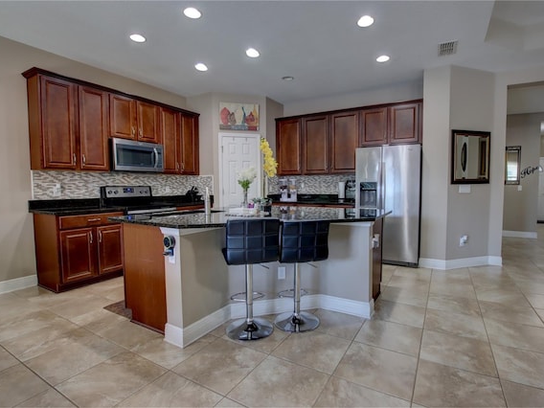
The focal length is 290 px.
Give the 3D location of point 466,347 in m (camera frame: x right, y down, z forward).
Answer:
(1.41, 1.04, 2.01)

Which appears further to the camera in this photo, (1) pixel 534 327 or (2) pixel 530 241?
(2) pixel 530 241

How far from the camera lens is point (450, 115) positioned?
3.78m

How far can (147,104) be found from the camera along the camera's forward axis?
172 inches

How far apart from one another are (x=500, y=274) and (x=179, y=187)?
16.5 feet

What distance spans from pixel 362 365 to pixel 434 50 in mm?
3542

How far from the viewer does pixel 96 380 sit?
5.89 feet

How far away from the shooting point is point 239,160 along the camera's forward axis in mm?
5038

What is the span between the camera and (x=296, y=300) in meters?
2.40

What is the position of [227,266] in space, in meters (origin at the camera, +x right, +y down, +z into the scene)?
(-0.39, 0.55, 2.54)

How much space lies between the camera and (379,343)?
82.3 inches

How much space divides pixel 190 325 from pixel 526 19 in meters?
4.78

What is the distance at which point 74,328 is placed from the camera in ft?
8.09

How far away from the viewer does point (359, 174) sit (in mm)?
4265

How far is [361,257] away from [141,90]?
4.12m

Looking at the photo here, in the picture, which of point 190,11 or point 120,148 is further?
point 120,148

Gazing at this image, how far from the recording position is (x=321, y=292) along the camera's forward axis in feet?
8.94

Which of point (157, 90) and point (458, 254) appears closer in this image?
point (458, 254)

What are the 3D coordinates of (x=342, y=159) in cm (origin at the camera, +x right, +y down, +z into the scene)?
(122, -77, 488)

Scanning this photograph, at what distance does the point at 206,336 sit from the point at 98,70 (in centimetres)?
380

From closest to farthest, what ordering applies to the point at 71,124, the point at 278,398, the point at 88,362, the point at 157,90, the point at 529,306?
1. the point at 278,398
2. the point at 88,362
3. the point at 529,306
4. the point at 71,124
5. the point at 157,90

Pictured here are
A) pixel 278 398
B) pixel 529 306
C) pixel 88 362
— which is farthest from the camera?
pixel 529 306

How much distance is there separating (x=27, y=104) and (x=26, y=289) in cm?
211
